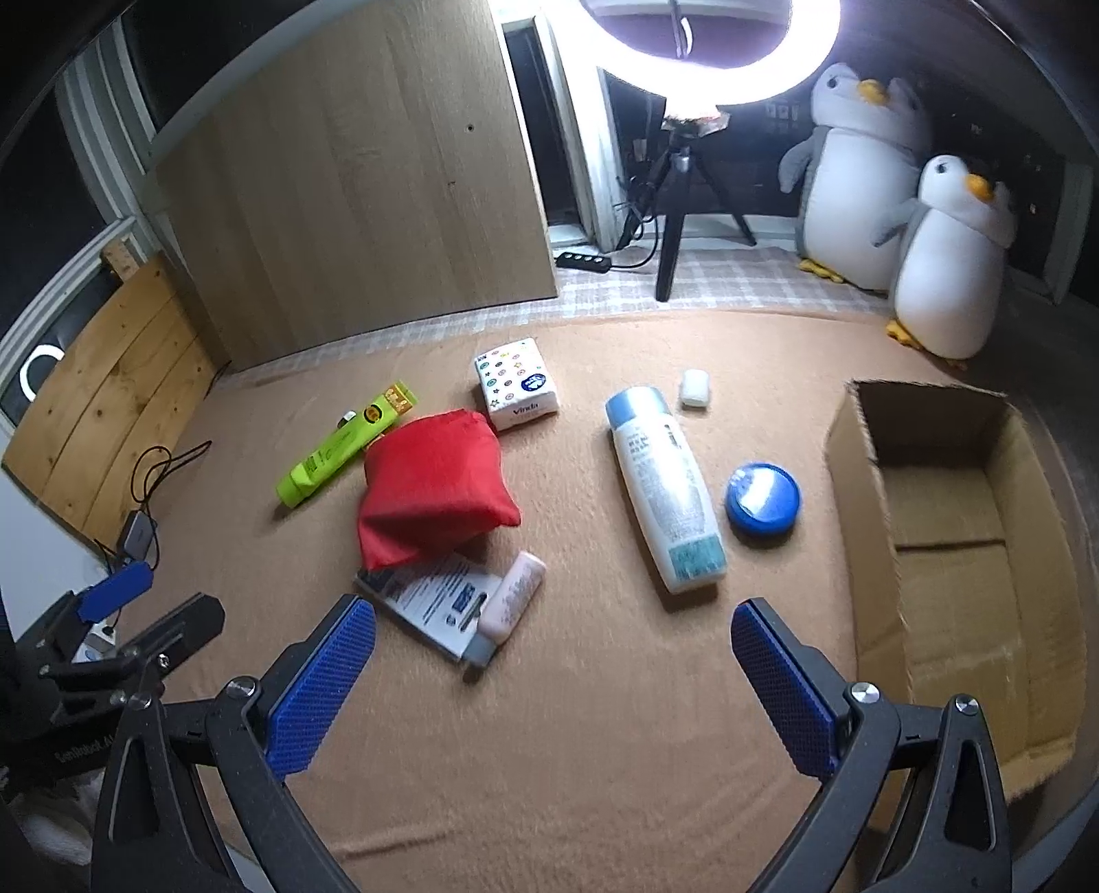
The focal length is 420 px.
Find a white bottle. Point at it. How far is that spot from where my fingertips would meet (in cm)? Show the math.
Where the fingertips would meet: pixel (555, 593), depth ≈ 12.9 cm
White bottle: pixel (666, 488), depth ≈ 24.7 cm
Forward = object depth - fingertip depth = 24.7 - 12.9 = 11.8 cm
Right of the fingertips ≈ 6.7 cm
Down from the fingertips ≈ -3.0 cm
Distance = √(forward² + right² + down²) = √(11.8² + 6.7² + (-3.0)²) = 13.9 cm
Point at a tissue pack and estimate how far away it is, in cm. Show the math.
Location: (516, 384)
Edge pixels: (483, 394), (548, 372)
Size in pixels = √((548 - 483)² + (394 - 372)²) = 69 px
Real size ≈ 5.4 cm
Distance = focal length × real size / size in pixels = 420 × 5.4 / 69 = 32.9 cm
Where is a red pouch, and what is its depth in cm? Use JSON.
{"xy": [430, 484], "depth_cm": 26.2}
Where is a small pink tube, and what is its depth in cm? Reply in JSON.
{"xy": [512, 597], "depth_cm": 23.8}
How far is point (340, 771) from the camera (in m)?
0.204
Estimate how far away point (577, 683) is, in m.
0.219
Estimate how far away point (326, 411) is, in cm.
41.7
